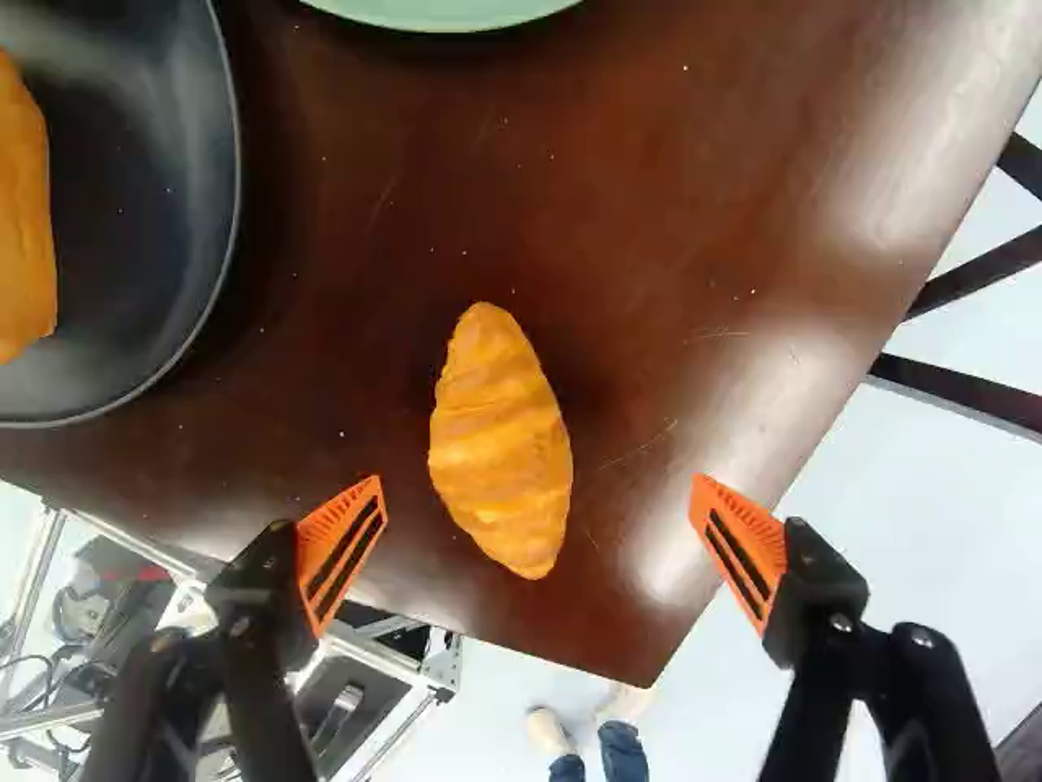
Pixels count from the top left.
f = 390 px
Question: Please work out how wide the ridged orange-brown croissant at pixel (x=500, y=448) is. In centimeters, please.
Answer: 6.3 cm

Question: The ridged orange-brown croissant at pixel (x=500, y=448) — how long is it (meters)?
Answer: 0.113 m

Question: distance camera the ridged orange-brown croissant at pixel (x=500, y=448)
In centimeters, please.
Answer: 16.3 cm

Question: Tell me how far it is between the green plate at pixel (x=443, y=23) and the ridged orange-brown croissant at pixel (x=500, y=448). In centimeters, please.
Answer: 16.4 cm

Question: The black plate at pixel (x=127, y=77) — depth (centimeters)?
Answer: 15.5 cm

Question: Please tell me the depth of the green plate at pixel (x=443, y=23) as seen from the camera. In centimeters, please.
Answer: 14.2 cm

